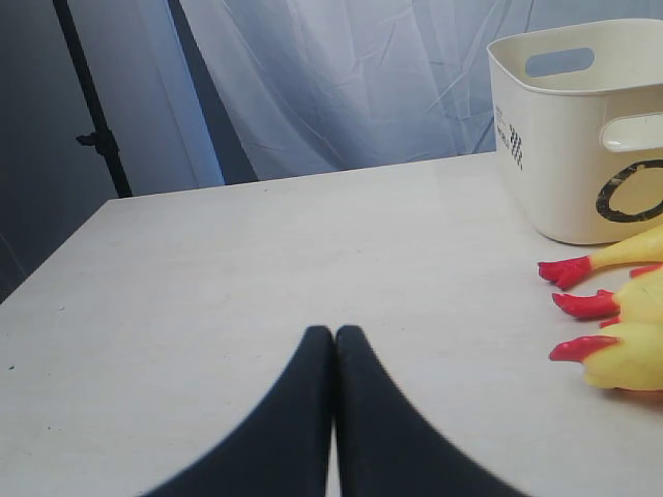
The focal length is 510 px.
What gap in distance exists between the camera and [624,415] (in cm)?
30.8

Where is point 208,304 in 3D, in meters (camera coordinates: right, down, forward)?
(-0.114, 0.075, 0.479)

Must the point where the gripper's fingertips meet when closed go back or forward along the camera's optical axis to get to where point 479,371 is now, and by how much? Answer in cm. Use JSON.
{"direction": "forward", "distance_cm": 23.6}

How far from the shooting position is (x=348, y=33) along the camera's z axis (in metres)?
0.776

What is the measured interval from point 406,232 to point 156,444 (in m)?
0.304

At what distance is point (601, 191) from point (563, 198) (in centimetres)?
3.0

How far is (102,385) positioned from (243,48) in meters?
0.623

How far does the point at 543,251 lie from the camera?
463 millimetres

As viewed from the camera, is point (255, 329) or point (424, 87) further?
point (424, 87)

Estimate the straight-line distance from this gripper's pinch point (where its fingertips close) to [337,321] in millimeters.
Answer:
312

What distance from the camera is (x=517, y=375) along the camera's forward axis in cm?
34.7

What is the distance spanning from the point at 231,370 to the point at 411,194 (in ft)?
1.008

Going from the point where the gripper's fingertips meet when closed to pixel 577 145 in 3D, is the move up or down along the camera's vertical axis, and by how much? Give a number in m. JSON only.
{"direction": "up", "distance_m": 0.095}

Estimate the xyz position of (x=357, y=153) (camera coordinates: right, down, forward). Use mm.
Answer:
(48, -126, 892)

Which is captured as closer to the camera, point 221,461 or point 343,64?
point 221,461

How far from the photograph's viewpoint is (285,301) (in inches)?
18.19

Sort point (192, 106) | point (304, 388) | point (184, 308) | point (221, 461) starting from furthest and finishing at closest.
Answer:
point (192, 106)
point (184, 308)
point (304, 388)
point (221, 461)

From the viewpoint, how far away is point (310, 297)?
18.18 inches

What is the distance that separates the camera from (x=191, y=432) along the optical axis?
35.3 cm

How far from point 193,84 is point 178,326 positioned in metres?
0.648

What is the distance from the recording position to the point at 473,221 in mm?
527

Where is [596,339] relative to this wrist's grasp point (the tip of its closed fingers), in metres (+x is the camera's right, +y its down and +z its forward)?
(0.159, 0.037, 0.191)

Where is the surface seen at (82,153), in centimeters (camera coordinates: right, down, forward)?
(-51.6, -14.9, 107.0)

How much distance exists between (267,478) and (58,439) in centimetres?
37.9

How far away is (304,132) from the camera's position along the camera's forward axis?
0.915 meters

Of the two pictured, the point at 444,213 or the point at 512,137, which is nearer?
the point at 512,137

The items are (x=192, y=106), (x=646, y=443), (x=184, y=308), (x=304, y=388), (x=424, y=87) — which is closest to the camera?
(x=304, y=388)
